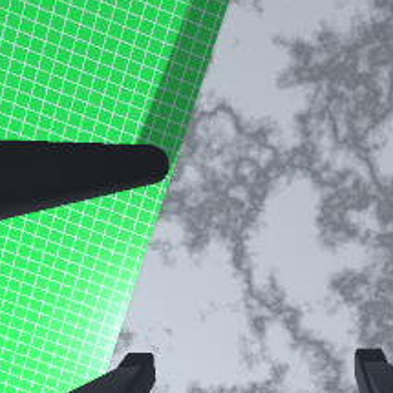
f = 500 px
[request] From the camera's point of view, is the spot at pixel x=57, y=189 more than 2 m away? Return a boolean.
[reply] False
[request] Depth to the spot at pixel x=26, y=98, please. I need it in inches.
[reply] 49.4 in
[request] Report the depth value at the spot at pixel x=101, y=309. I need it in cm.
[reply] 127.4 cm
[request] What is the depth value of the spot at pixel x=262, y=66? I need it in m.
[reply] 0.358 m
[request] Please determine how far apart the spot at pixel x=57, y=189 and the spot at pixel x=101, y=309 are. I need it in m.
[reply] 0.666 m
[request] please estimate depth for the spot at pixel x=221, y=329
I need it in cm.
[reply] 38.1 cm
